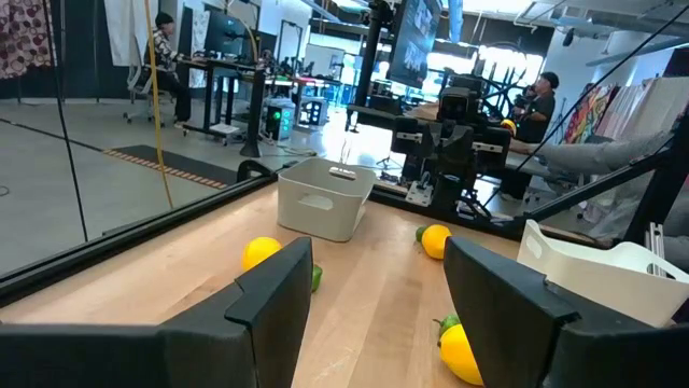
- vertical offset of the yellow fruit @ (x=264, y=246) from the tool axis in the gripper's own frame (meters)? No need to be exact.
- Down: 0.13 meters
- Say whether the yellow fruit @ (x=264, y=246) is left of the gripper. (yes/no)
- Yes
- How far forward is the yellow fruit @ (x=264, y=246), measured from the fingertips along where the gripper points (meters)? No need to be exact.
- 0.26 meters
